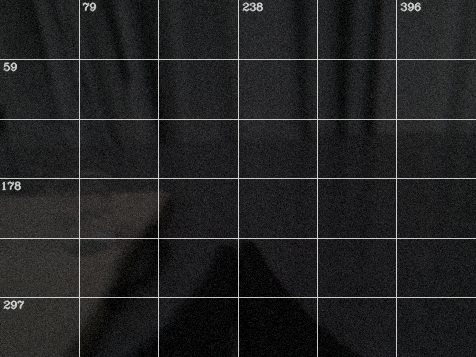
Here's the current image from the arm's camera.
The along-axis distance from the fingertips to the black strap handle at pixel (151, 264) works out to 158 mm.
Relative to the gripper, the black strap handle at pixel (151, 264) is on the left.
